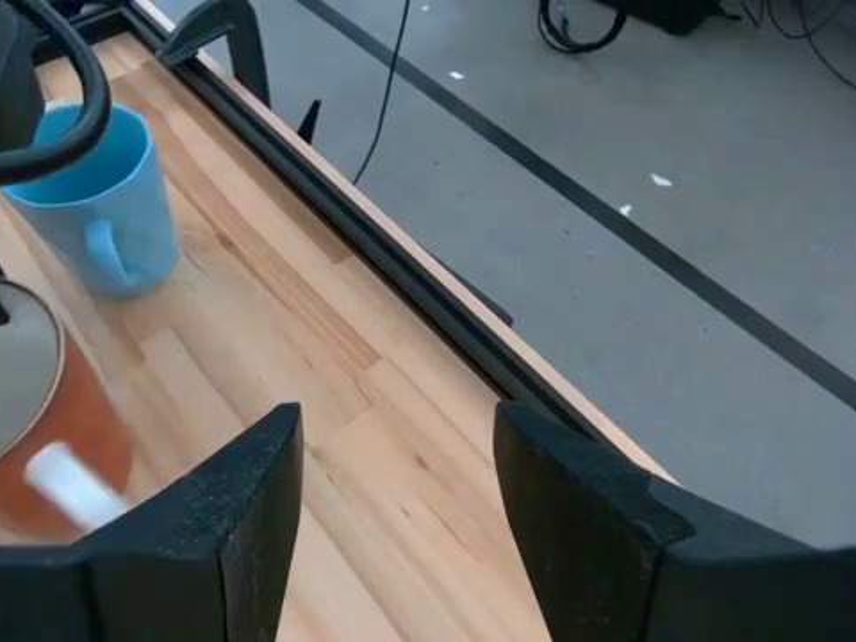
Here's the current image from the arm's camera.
1. Robot, how far forward along the gripper's pointing direction is the blue mug from your fingertips? (Unit: inches) No need to be exact. Digits only.
9
2. Which way to the blue mug from the tool tip, left or right?
left
